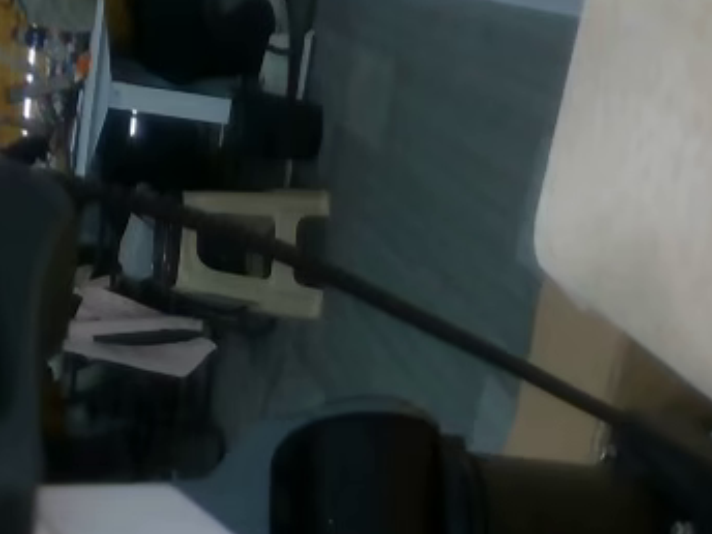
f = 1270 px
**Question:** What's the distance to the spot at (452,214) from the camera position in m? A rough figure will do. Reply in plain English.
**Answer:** 2.7 metres from the camera.

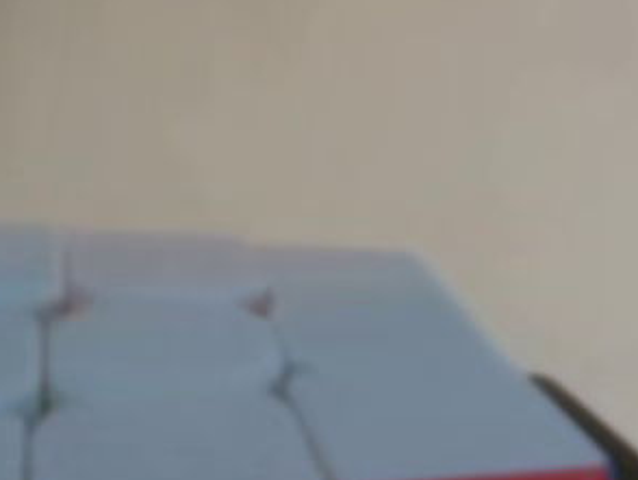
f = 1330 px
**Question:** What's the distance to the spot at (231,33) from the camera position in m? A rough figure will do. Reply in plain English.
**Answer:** 0.3 metres from the camera.

